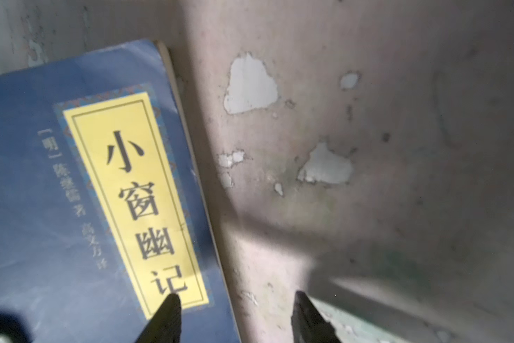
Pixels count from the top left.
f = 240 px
Decreasing the gripper's distance from the book requires a lateral move to the left.
Sliding the book over to the yellow label would move it in the image in this vertical direction: up.
Decreasing the gripper's distance from the yellow label requires a lateral move to the left.
